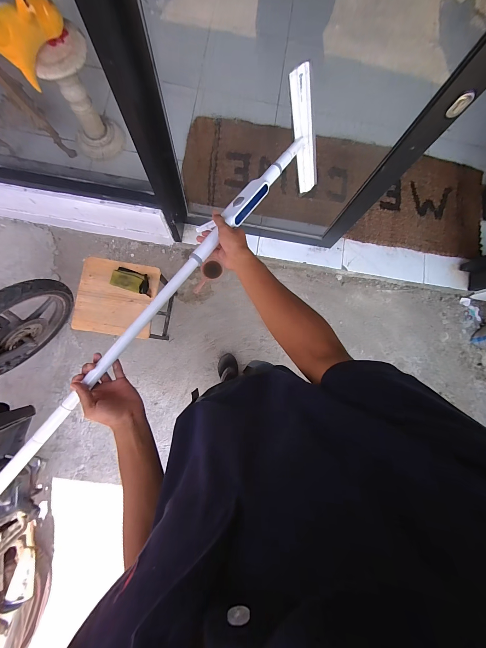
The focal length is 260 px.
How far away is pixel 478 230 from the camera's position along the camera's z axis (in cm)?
155.4

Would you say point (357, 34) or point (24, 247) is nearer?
point (24, 247)

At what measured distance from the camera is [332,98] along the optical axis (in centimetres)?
134.7

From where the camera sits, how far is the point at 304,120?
24.61 inches

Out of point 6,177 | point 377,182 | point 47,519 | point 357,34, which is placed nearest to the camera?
point 377,182

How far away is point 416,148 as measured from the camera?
77.2 cm

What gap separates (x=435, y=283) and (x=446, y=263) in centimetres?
12.2

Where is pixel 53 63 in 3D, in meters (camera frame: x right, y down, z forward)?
(-0.760, -1.042, 1.040)

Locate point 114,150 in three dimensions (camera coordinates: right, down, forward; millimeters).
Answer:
(-713, -964, 1440)

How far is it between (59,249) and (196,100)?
116.1cm

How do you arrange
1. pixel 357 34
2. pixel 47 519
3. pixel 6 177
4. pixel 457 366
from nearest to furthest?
1. pixel 6 177
2. pixel 47 519
3. pixel 457 366
4. pixel 357 34

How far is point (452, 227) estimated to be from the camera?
1.51 m

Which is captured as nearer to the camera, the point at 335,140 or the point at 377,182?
the point at 377,182

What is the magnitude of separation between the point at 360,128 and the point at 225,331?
133.2 cm

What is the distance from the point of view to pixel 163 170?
1.01m

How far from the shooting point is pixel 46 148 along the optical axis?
1417 mm

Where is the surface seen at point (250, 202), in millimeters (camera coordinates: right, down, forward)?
(16, -271, 582)

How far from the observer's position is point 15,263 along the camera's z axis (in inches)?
54.80

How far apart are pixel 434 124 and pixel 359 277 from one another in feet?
2.83

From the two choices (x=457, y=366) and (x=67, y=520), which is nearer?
(x=67, y=520)

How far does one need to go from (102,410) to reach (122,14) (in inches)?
33.14

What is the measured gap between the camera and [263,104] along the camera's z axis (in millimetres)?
1509

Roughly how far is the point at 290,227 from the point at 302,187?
725 millimetres
